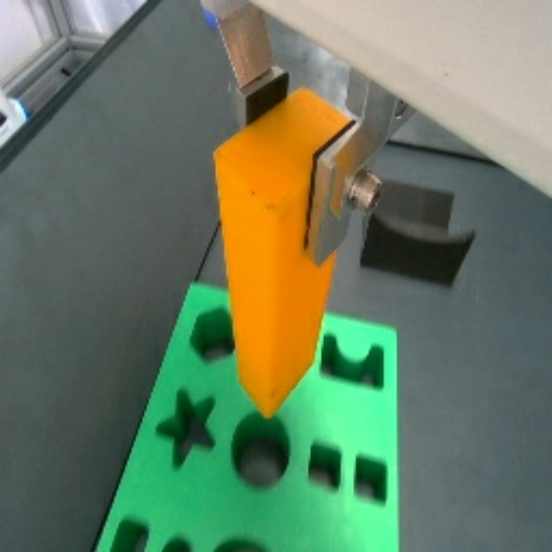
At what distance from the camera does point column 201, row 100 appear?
52.1 cm
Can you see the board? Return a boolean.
true
